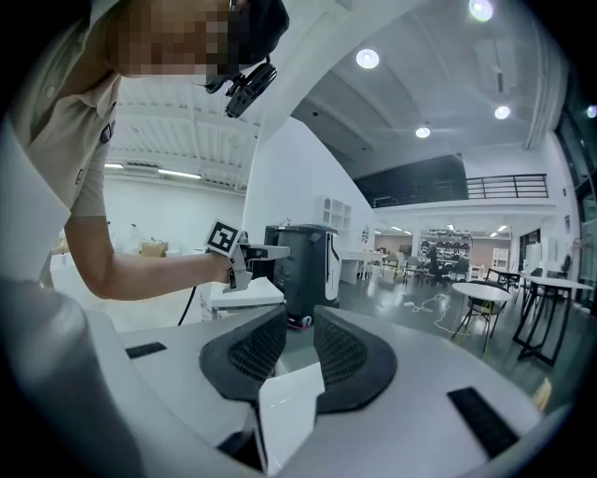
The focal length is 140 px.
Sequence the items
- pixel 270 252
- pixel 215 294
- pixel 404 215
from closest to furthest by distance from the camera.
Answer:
pixel 270 252
pixel 215 294
pixel 404 215

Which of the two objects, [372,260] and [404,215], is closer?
[372,260]

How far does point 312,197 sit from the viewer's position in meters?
2.961

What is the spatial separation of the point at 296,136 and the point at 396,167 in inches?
221.68

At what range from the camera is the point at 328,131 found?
535.4cm

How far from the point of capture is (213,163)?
295.7 centimetres

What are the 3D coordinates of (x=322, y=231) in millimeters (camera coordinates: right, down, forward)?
(229, -47, 1446)

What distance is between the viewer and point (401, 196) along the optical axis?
5848 mm

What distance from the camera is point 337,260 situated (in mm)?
1603

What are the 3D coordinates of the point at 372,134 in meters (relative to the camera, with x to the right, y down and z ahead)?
(3.366, -4.729, 5.281)

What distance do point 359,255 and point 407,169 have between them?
5705 millimetres

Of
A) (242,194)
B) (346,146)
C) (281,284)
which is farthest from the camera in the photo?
(346,146)

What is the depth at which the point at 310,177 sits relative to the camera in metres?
2.917

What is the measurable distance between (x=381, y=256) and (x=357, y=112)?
5546mm

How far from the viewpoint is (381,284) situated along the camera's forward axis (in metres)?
3.251

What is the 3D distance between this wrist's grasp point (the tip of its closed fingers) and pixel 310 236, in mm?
1268

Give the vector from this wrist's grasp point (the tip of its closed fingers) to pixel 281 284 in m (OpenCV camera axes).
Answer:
(-0.198, 0.463, 1.359)

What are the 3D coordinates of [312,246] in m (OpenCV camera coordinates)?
(0.126, 0.094, 1.383)

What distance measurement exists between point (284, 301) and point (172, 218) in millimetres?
4669

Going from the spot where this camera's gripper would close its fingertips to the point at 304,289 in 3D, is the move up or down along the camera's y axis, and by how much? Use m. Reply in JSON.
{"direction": "down", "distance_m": 0.479}

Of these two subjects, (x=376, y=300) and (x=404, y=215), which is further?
(x=404, y=215)

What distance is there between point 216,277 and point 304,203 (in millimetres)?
2693

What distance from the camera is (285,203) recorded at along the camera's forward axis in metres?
2.593

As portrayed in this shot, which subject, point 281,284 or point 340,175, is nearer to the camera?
point 281,284

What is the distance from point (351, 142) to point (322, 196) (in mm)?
5115

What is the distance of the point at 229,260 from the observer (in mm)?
272

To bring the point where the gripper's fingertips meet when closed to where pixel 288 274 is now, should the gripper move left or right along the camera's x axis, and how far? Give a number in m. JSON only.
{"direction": "left", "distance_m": 0.110}
